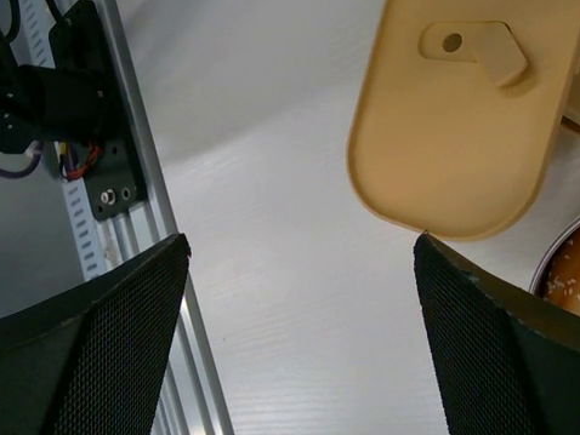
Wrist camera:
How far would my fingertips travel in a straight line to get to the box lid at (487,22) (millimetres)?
148

